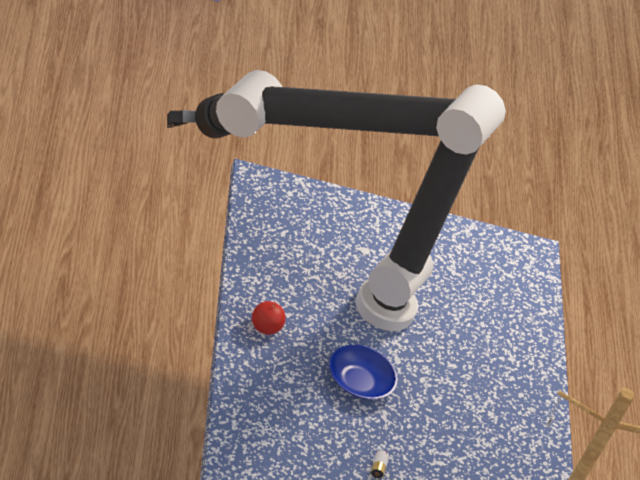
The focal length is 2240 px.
Depth to the bowl at column 363, row 371, please. Report lengths in feet. 14.3
Depth to the battery at column 379, row 464, please. Report lengths in feet. 13.7
Depth to point column 90, row 463, please. Report lengths in feet. 15.8
